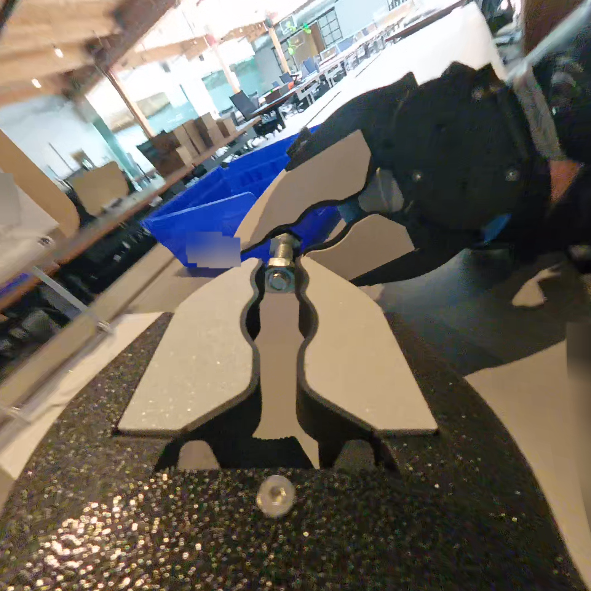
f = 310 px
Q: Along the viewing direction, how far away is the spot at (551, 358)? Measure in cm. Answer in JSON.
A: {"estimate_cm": 17.3}
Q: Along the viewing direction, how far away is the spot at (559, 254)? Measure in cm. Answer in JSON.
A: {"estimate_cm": 22.2}
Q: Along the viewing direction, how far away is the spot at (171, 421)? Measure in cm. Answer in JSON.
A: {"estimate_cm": 6.3}
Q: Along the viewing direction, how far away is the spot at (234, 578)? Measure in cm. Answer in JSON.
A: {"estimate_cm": 4.1}
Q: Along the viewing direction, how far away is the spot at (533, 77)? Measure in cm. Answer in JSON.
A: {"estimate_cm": 10.8}
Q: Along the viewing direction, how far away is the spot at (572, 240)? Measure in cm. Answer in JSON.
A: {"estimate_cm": 21.0}
